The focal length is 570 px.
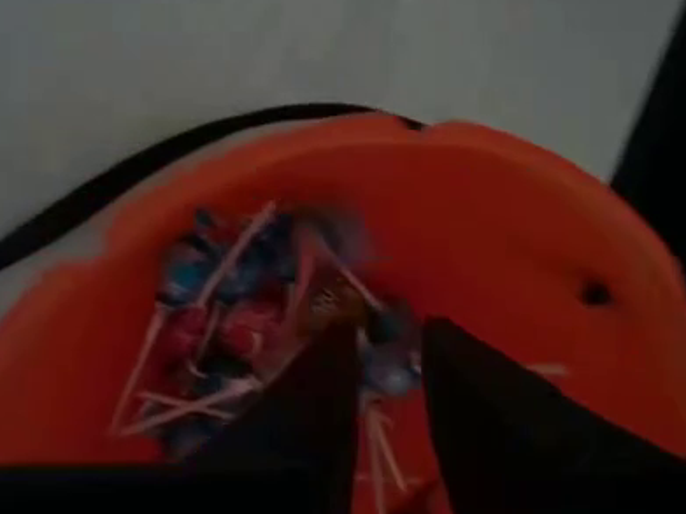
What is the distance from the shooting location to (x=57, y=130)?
8.50 inches

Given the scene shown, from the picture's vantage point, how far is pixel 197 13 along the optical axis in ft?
0.73

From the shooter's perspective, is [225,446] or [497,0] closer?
[225,446]

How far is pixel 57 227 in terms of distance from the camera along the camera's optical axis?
0.730 ft

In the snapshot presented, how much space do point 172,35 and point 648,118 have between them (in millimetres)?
250

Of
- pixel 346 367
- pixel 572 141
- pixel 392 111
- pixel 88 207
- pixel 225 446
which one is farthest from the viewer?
pixel 572 141

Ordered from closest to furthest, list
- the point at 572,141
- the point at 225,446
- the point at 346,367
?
1. the point at 225,446
2. the point at 346,367
3. the point at 572,141

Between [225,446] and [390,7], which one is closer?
[225,446]

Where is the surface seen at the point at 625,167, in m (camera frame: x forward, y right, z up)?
(0.308, 0.155, 0.049)

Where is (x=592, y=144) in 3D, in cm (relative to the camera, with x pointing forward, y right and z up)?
(29.7, 13.2, 5.9)

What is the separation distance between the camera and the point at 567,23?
0.914 feet

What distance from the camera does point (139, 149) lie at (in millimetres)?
227

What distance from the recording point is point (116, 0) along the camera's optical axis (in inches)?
8.41

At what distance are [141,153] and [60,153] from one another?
0.098ft

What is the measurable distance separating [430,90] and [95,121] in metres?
0.15

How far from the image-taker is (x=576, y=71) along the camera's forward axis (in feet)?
0.94

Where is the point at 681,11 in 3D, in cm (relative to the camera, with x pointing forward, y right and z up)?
(30.0, 18.3, 13.3)

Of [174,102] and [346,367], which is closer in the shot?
[346,367]

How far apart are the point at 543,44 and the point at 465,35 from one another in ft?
0.14

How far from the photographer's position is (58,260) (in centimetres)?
22.6

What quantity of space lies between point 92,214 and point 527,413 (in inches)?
8.01

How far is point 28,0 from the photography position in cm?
20.5
